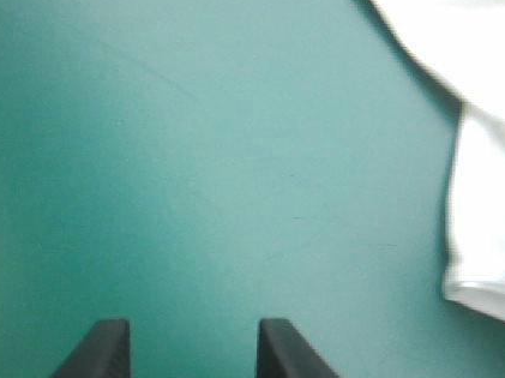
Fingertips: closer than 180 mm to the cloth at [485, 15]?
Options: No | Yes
No

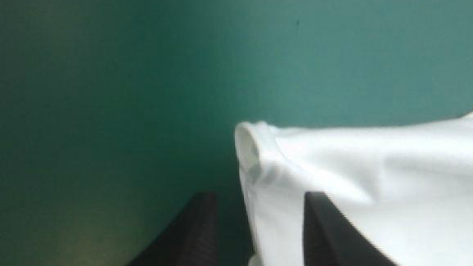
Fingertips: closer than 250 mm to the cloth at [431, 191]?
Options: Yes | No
Yes

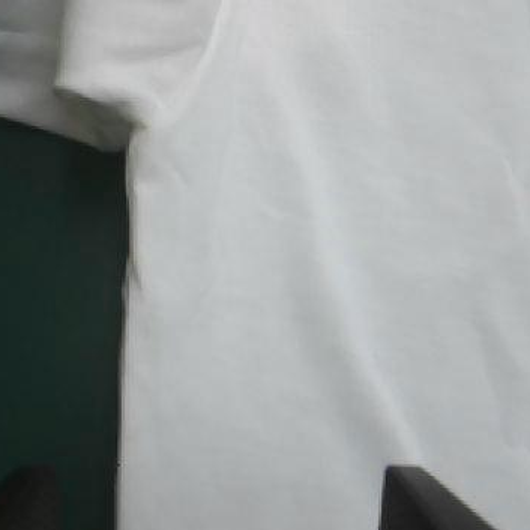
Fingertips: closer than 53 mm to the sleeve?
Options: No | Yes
No

